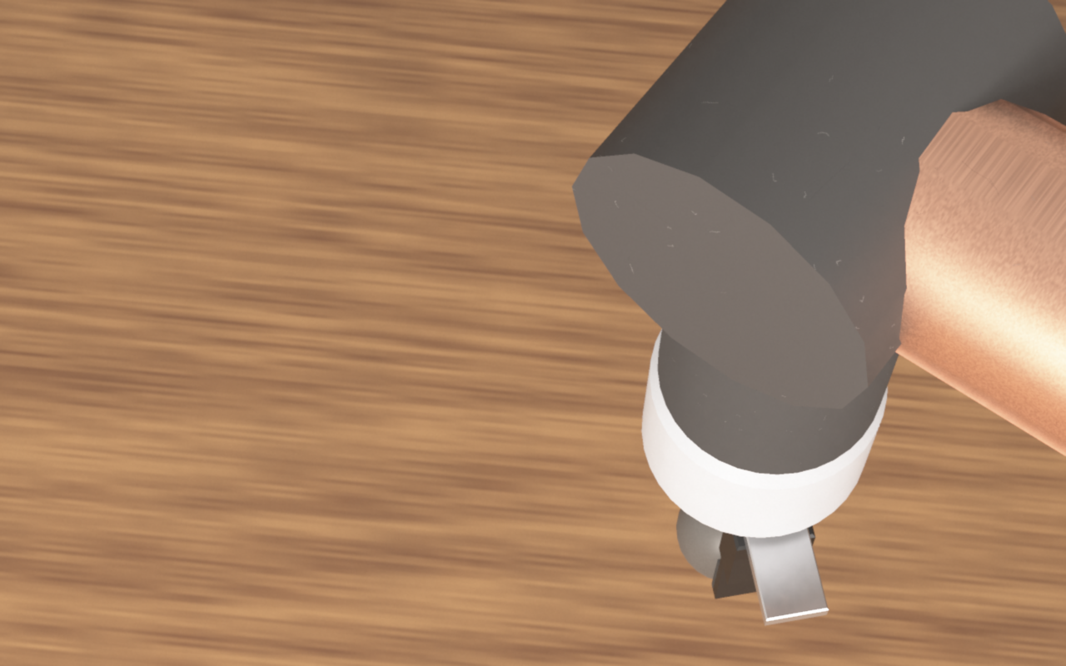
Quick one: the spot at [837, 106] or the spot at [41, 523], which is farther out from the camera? The spot at [41, 523].
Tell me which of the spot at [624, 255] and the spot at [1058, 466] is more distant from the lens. The spot at [1058, 466].
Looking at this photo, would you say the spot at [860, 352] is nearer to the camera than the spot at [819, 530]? Yes.
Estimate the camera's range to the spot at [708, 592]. ~104.4 centimetres.
